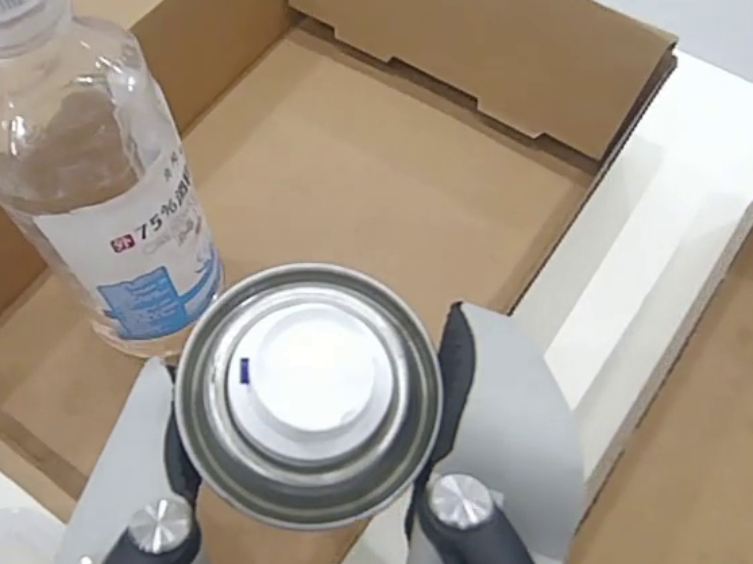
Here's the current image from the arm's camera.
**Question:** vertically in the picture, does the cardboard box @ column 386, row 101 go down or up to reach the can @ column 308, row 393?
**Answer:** down

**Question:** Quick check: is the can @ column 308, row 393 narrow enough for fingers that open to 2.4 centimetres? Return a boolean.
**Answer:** false

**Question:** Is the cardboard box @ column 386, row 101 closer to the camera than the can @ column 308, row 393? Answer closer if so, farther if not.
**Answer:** farther

